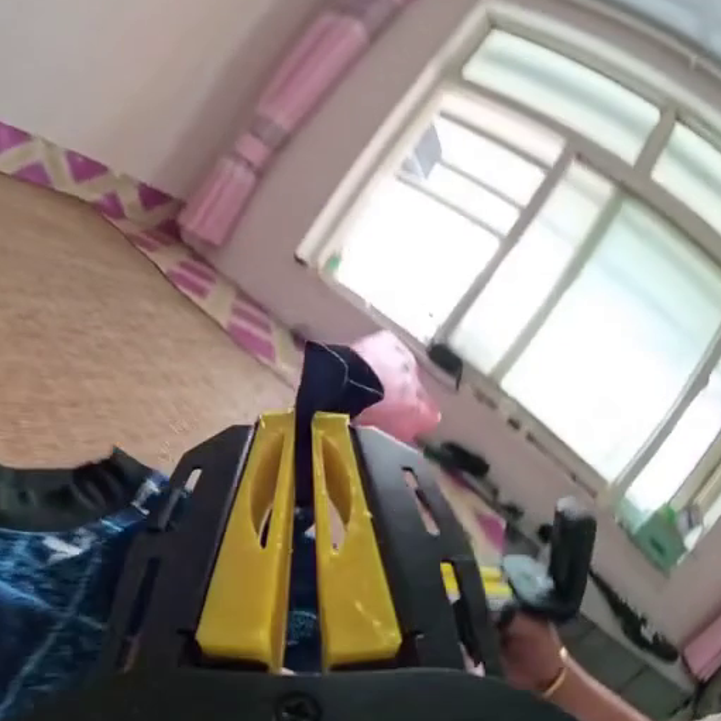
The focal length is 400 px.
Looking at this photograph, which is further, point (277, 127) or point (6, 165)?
point (277, 127)

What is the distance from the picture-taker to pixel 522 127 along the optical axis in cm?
178.6

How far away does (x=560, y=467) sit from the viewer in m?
1.538

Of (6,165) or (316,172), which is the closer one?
(6,165)

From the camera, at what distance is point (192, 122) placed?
6.022ft

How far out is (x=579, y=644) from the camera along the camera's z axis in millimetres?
1285

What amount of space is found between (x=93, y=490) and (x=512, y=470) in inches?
61.86

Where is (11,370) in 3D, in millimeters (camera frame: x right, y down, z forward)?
(-487, -2, 418)

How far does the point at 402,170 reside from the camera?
1.970 meters

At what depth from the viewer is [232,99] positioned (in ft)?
6.286

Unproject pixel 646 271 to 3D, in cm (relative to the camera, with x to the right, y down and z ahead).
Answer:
(133.3, -44.1, 157.6)

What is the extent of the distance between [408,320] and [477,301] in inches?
13.25

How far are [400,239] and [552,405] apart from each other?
106.2 cm

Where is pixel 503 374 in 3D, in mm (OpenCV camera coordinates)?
(648, 52, 1743)

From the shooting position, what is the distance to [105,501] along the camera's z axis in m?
0.347

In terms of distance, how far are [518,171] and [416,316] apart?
2.941 feet

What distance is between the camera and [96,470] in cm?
37.6

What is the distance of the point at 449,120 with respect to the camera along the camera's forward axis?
191.5 cm

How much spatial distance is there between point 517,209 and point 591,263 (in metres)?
0.426

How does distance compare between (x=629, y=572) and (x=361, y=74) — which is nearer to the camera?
(x=629, y=572)

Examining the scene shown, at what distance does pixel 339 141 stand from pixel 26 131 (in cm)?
151.7
